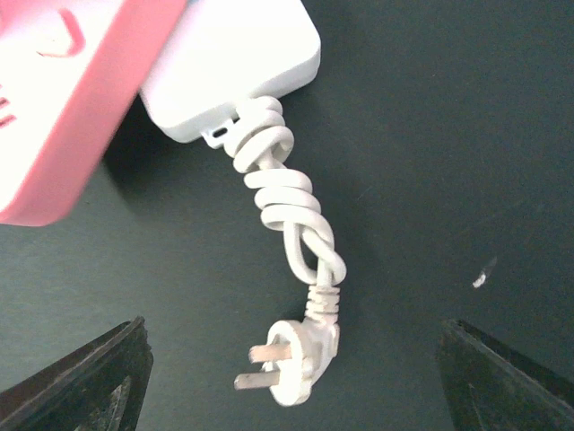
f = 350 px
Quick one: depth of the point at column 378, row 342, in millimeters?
164 millimeters
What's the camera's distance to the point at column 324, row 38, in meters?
0.175 meters
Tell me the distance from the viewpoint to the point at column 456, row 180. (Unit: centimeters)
16.8 centimeters
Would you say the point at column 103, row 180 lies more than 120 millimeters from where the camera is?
Yes
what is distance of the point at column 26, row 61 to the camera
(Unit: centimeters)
11.4 centimeters
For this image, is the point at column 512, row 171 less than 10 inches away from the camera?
Yes
